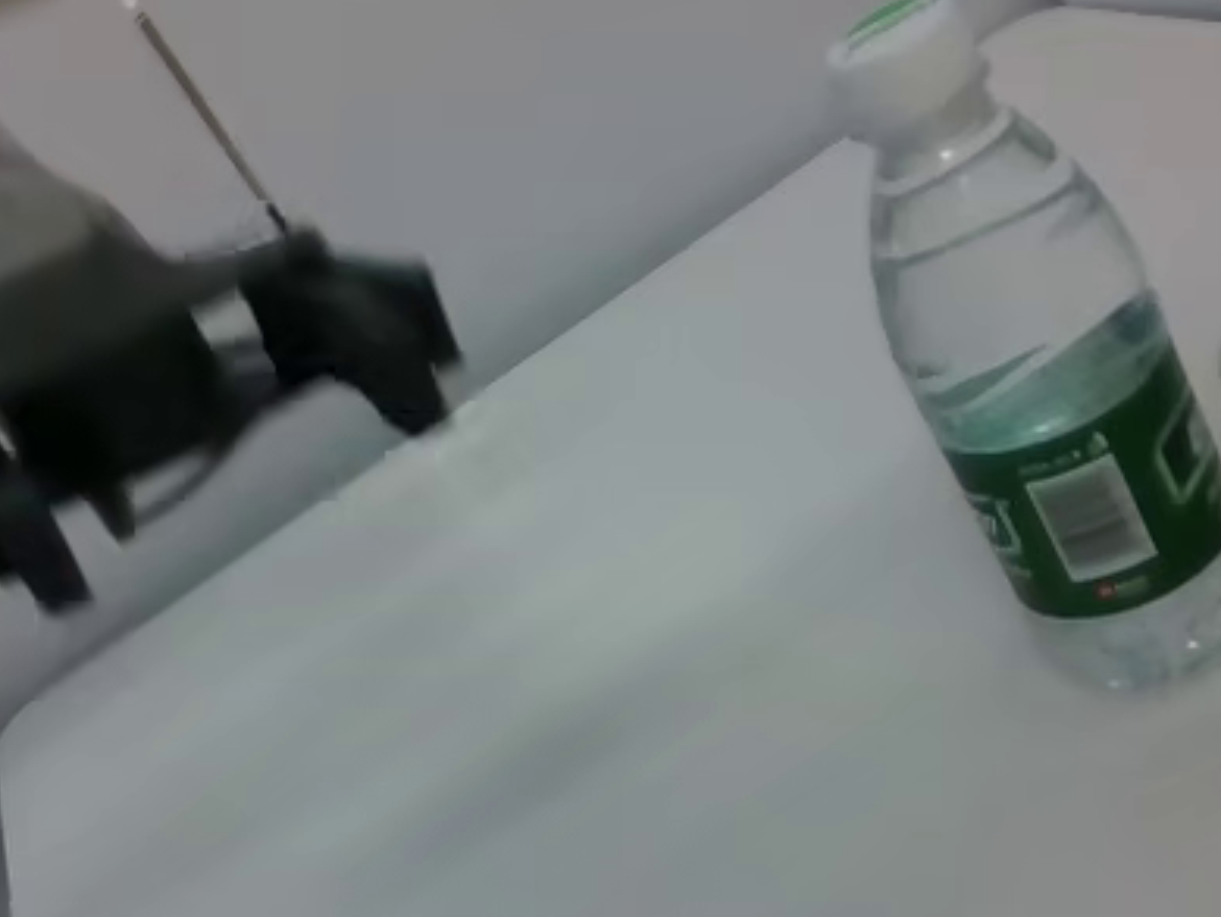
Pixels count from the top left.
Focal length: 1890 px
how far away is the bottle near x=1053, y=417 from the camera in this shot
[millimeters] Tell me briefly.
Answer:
Roughly 439 mm.
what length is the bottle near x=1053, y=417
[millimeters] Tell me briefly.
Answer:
About 179 mm, I think.
